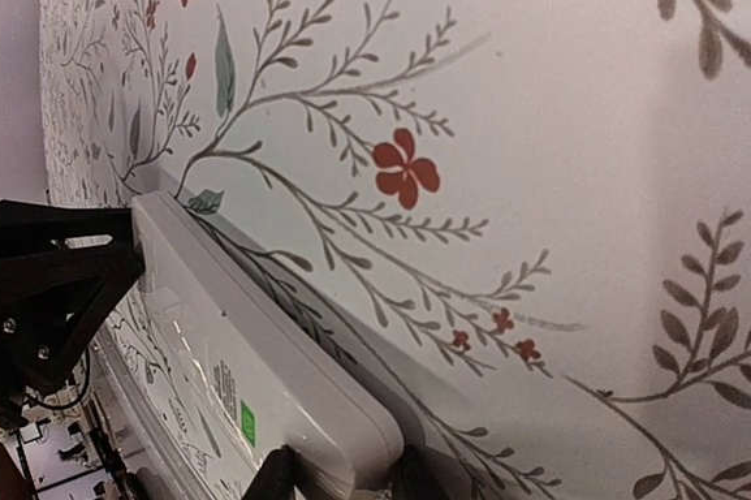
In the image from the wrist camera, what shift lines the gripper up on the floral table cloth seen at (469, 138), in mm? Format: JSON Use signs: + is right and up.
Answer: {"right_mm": 19, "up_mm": 73}
